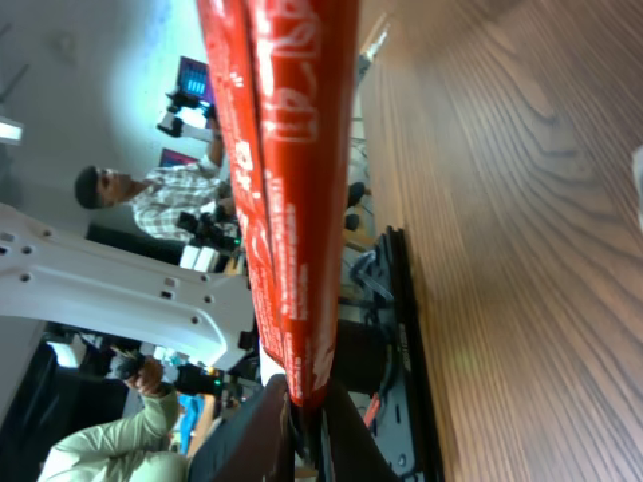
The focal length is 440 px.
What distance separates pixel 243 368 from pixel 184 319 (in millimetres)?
60

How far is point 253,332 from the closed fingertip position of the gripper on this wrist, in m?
0.223

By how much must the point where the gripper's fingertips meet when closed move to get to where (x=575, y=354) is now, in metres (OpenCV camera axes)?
(0.147, 0.030, 0.155)

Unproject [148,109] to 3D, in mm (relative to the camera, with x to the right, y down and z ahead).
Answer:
(-1607, -1222, 3967)

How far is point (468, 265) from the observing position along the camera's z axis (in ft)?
1.178

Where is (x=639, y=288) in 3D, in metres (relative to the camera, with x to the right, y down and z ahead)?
(0.164, 0.024, 0.225)

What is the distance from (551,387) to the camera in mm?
258

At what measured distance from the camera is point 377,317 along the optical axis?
1.372ft

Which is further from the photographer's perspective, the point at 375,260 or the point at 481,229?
the point at 375,260

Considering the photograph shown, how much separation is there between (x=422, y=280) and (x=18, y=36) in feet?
14.920

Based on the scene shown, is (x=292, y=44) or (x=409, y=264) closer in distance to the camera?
(x=292, y=44)

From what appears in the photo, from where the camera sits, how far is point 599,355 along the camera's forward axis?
0.236 meters

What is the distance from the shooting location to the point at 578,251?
265 mm

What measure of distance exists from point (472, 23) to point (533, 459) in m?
0.407

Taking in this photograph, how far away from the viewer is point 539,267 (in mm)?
290

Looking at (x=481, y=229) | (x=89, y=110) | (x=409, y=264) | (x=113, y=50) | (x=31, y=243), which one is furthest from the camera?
(x=89, y=110)

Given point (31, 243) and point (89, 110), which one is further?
point (89, 110)

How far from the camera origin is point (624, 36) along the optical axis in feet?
0.891

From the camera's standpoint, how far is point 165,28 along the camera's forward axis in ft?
11.905

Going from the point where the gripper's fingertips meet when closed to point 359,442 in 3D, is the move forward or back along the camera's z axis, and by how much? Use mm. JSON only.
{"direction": "back", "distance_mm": 31}

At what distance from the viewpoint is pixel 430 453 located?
337 mm

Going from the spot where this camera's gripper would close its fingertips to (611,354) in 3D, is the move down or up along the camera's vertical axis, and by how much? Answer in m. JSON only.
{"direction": "down", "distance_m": 0.025}

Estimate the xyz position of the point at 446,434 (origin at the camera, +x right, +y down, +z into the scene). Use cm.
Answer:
(9.5, 14.7, 33.2)

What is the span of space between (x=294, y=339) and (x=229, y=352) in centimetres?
25.4

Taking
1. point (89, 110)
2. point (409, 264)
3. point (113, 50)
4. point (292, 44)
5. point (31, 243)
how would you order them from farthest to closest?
point (89, 110) → point (113, 50) → point (409, 264) → point (31, 243) → point (292, 44)

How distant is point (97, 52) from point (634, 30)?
14.289ft

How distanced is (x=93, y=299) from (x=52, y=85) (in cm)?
445.6
